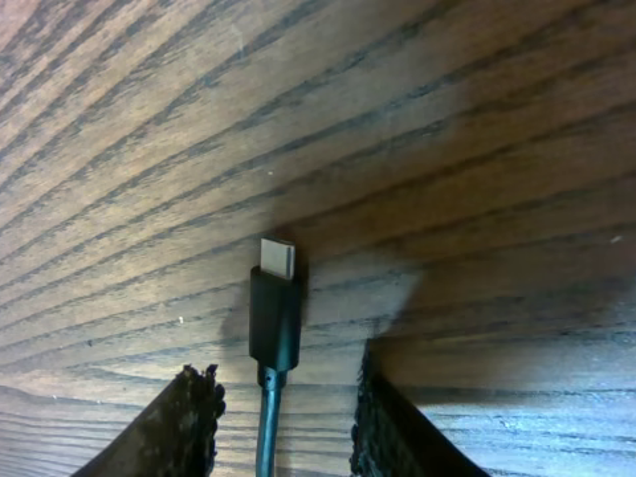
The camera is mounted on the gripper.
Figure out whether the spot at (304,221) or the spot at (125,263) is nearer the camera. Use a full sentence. Of the spot at (125,263) and the spot at (304,221), the lower depth value goes to the spot at (304,221).
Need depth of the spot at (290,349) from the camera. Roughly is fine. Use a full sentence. The distance from the camera to the spot at (290,349) comes out to 9 cm.
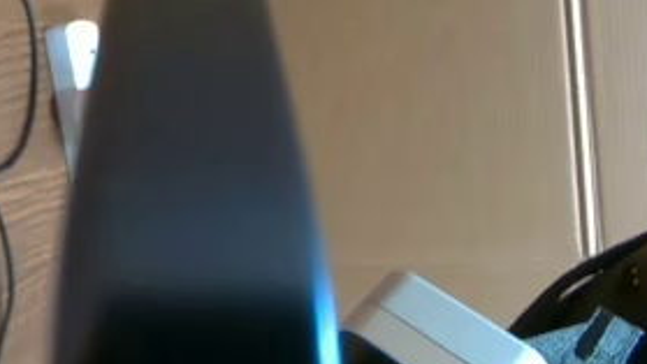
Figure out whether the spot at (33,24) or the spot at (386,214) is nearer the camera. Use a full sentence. Of the spot at (386,214) and the spot at (33,24), the lower depth value goes to the spot at (33,24).
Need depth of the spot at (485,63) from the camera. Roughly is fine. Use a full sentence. The distance from the camera to the spot at (485,63) comes out to 95 cm.
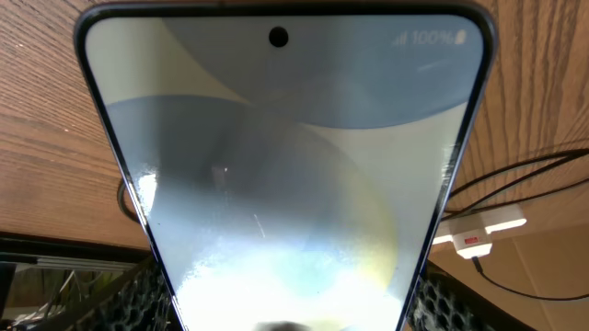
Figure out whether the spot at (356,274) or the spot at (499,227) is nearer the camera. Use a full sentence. Of the spot at (499,227) and the spot at (356,274), the lower depth value goes to the spot at (356,274).
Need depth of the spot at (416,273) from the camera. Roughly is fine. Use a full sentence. The distance from the camera to the spot at (416,273) comes out to 8 cm.
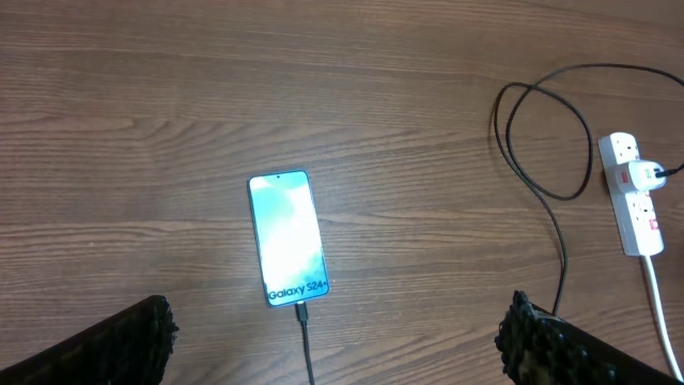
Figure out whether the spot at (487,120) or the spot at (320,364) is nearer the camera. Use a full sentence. Of the spot at (320,364) and the spot at (487,120), the lower depth value goes to the spot at (320,364).
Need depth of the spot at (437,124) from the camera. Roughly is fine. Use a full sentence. The distance from the camera to the spot at (437,124) comes out to 52 cm.
